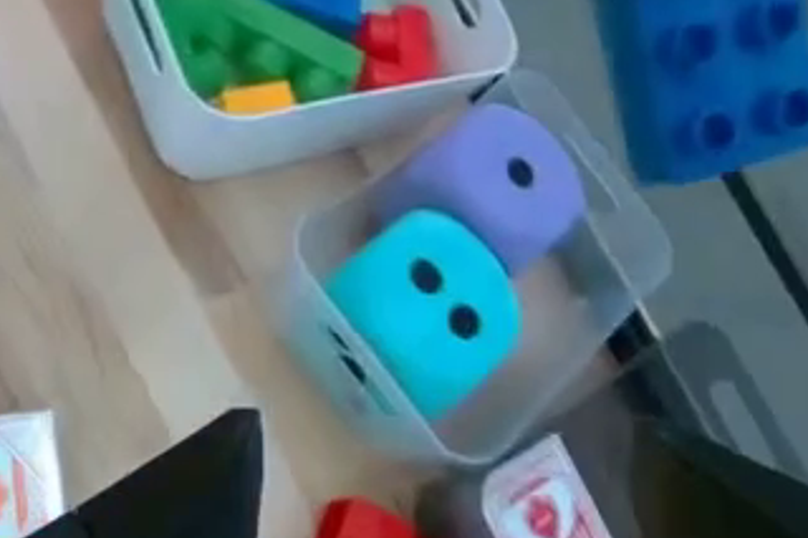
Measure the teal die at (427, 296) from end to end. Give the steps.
Actual size ≈ 8.2 cm
Edge pixels: (379, 234), (490, 375)
Size in the image = √((490 - 379)² + (375 - 234)²) = 179 px
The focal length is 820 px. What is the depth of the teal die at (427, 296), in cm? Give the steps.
Depth = focal length · actual size / size in the image = 820 · 8.2 / 179 = 37.6 cm
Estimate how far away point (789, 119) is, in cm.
15.3
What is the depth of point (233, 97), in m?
0.415
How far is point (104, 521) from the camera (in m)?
0.072
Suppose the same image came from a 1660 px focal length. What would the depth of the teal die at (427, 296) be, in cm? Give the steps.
Depth = focal length · actual size / size in the image = 1660 · 8.2 / 179 = 76.0 cm
